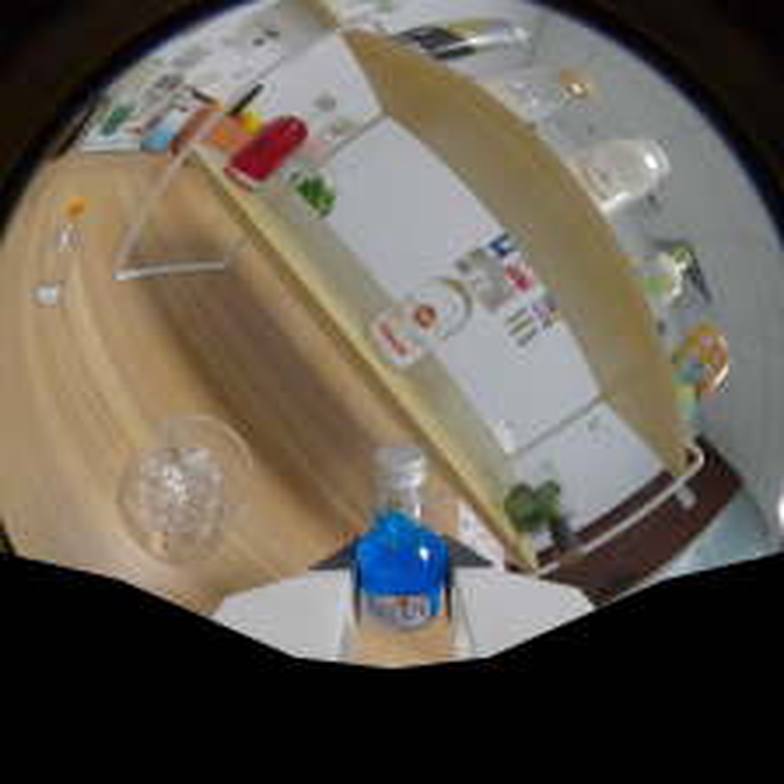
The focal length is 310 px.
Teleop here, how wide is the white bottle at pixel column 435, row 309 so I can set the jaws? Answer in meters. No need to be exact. 0.03 meters.
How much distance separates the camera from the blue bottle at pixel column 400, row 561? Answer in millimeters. 93 millimeters.
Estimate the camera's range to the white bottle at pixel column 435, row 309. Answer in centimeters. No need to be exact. 18 centimeters.
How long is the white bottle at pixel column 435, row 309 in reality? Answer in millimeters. 63 millimeters.
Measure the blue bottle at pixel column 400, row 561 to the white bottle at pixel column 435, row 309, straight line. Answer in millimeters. 138 millimeters.
